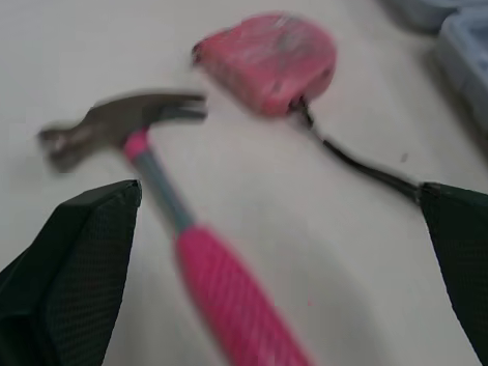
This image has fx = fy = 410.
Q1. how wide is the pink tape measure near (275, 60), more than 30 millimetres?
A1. Yes

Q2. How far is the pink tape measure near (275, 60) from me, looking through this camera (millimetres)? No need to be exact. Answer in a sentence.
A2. The pink tape measure near (275, 60) lies at roughly 186 millimetres from the camera.

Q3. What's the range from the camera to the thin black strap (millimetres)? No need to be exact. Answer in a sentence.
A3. Judging by eye, the thin black strap is 162 millimetres from the camera.

